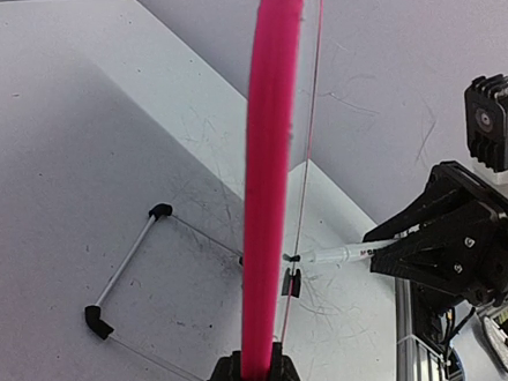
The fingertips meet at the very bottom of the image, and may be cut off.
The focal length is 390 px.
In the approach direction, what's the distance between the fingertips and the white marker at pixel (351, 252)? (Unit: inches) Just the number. 4.5
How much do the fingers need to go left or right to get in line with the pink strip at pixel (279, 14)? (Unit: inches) 0.1 right
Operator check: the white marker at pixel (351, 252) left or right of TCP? right
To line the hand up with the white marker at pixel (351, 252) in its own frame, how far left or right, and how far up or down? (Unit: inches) 2.1 right and 2.0 down
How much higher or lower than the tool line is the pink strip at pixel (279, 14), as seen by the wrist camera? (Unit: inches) 3.3 up
